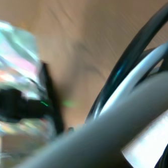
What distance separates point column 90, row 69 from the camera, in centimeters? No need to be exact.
About 36 centimeters.
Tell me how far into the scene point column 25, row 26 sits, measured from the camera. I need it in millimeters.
I'd say 877 millimeters.
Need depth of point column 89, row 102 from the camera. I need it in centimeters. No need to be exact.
Approximately 35 centimeters.
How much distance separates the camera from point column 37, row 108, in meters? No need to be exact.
It's 0.45 meters away.
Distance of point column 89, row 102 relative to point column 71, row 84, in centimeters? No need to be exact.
Around 10 centimeters, point to point.
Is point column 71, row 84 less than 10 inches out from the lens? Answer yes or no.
No
